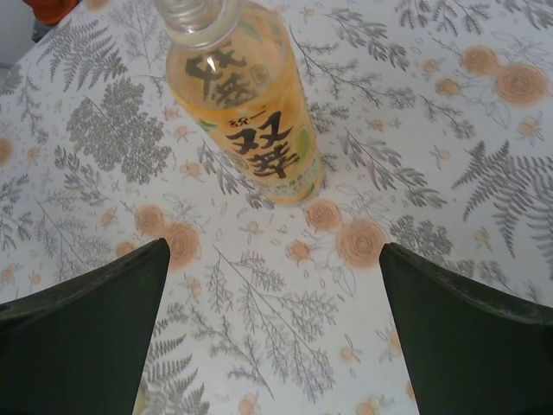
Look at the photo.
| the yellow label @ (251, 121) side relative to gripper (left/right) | Left. |
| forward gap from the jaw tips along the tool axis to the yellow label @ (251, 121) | 0.05 m. |
